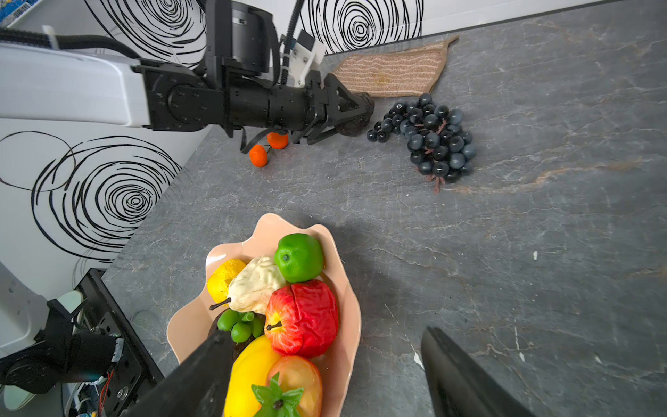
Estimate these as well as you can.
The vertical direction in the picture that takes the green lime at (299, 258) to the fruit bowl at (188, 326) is down.
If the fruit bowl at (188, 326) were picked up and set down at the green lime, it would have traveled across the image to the right.
